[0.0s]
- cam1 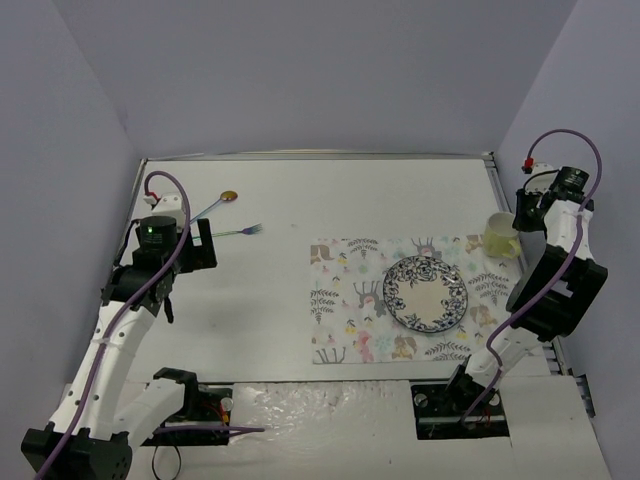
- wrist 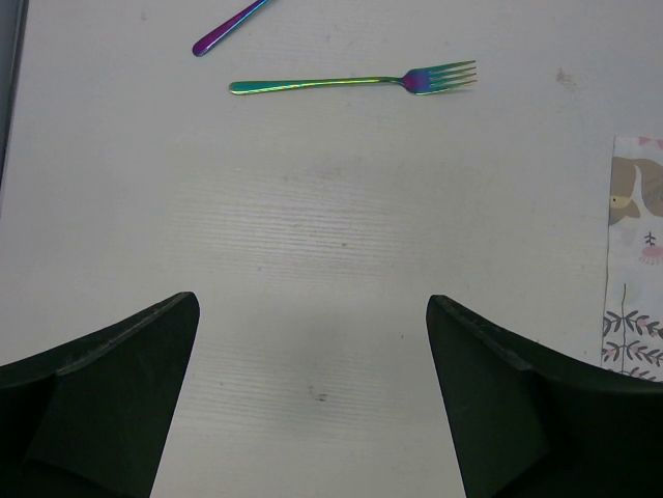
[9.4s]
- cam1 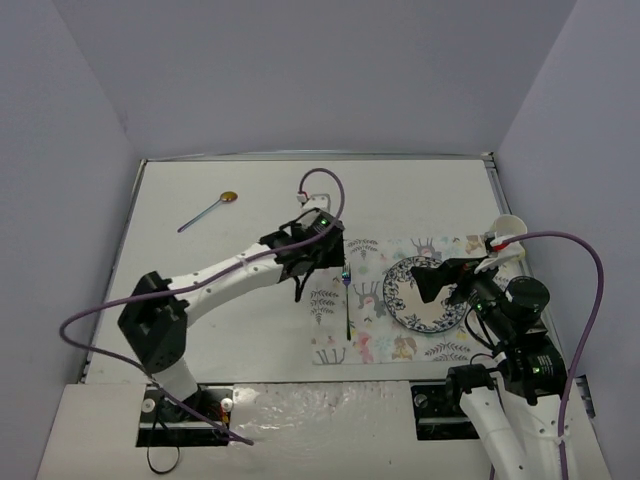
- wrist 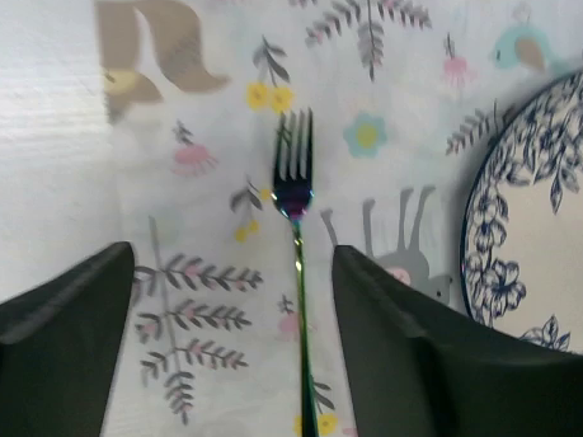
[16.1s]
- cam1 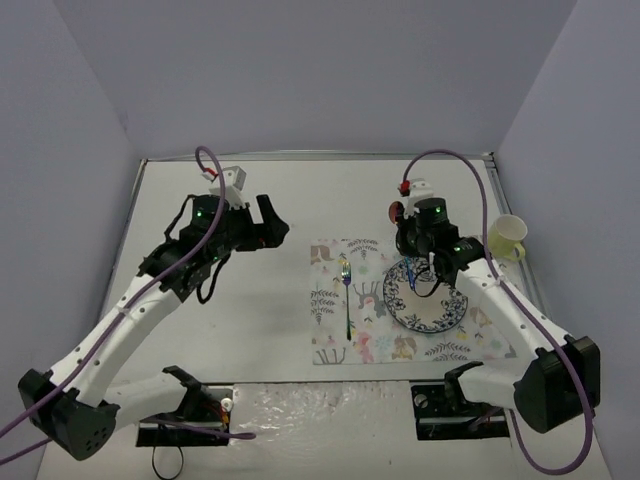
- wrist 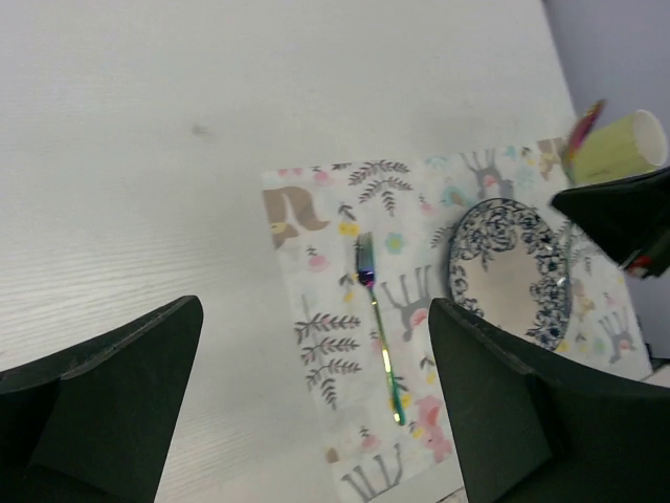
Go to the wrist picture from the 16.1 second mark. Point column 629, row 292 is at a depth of 700 mm.
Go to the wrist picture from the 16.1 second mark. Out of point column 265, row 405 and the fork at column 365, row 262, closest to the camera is point column 265, row 405.
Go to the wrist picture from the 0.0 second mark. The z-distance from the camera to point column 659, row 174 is 359 mm.
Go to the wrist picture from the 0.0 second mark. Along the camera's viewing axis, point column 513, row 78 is 360 mm out.
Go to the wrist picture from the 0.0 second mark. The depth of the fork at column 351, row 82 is 354 mm.
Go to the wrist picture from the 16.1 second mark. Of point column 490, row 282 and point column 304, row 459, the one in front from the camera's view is point column 304, row 459.
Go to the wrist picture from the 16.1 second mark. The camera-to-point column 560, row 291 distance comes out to 564 mm.
